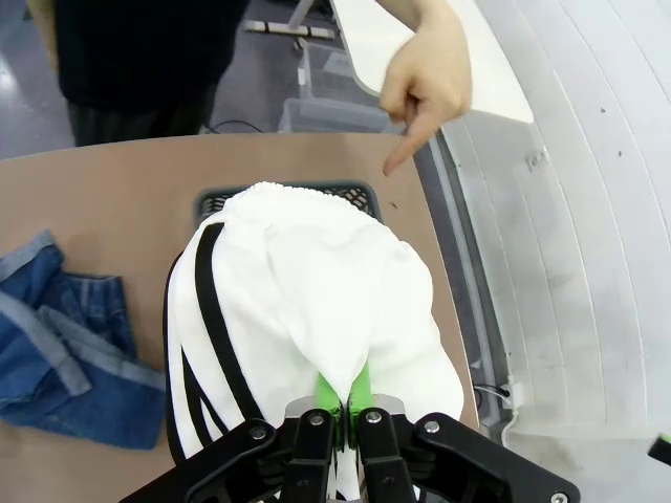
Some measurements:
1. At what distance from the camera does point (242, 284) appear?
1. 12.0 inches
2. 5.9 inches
2. 5.9 inches
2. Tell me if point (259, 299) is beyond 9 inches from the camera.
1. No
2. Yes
1. No
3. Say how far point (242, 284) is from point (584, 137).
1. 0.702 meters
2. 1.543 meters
2. 1.543 meters
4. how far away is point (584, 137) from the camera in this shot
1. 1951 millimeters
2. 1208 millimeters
2. 1208 millimeters
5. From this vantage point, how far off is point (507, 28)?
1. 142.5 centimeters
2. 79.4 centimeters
1. 142.5 centimeters
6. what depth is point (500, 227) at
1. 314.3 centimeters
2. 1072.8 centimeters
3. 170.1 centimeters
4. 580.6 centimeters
3. 170.1 centimeters
